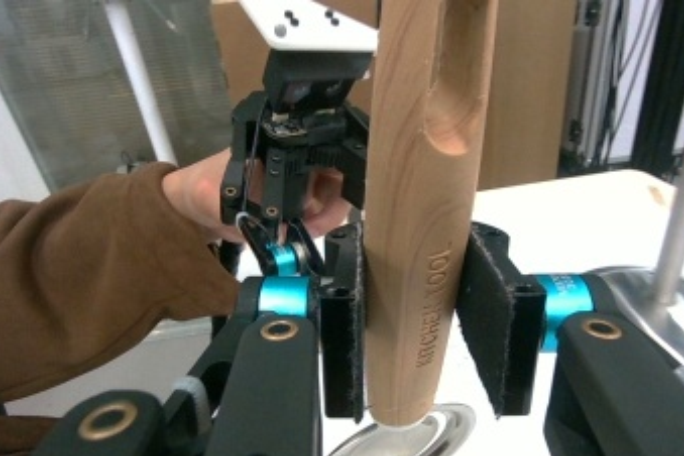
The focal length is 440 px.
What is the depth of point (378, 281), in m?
0.097
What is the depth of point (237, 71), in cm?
164.0
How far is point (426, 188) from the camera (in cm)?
8.3
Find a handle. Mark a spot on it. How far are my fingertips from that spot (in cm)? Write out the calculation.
Where the fingertips would meet: pixel (401, 267), depth ~ 11.2 cm
Handle: pixel (424, 152), depth ~ 7.9 cm
Ahead = object depth - fingertip depth = 7.9 - 11.2 = -3.3 cm
Right of the fingertips ~ 0.2 cm
Down from the fingertips ~ -2.3 cm
Total distance = sqrt(ahead**2 + right**2 + down**2) = sqrt((-3.3)**2 + 0.2**2 + (-2.3)**2) = 4.0 cm
